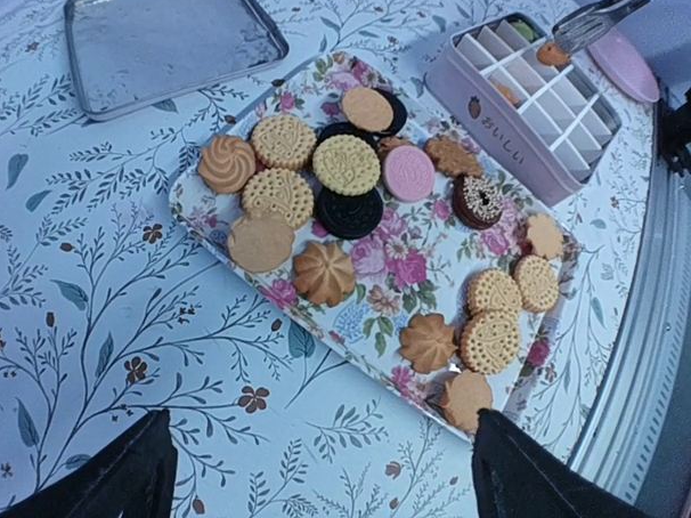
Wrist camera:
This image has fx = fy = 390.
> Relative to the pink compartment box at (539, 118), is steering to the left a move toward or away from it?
away from
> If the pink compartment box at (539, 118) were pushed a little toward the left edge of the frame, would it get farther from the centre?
no
